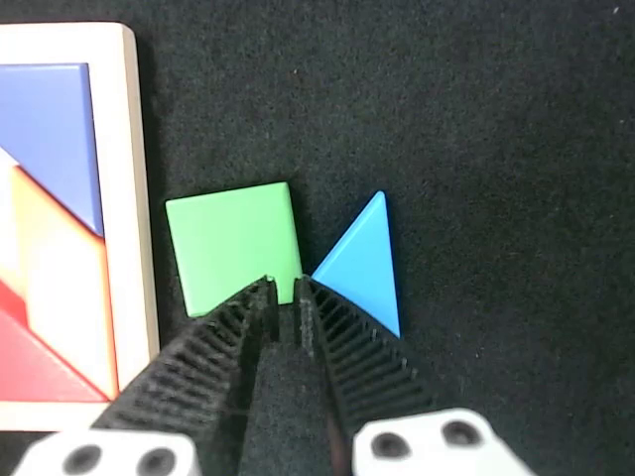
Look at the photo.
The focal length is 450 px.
### Can you tell how far the light blue triangle at 362,262 is from the camera in metres? Reply in plain English.
Looking through the camera, the light blue triangle at 362,262 is about 0.135 m away.

### In terms of depth, which comes first from the camera: the spot at 360,443 or the spot at 196,74? Reply in plain English.
Between the spot at 360,443 and the spot at 196,74, the one more in the foreground is the spot at 360,443.

### Estimate depth: the green square at 233,249. In metres, please. Reply in plain English.
The camera's distance to the green square at 233,249 comes out to 0.135 m.

### distance from the green square at 233,249 to the light blue triangle at 362,262 in metres? Reply in plain English.
Measured in 3D, the distance from the green square at 233,249 to the light blue triangle at 362,262 is 0.039 m.

### Distance from camera: which is greater, the spot at 263,218 or the spot at 444,439? Reply in plain English.
Measured from the camera, the farther of the spot at 263,218 and the spot at 444,439 is the spot at 263,218.

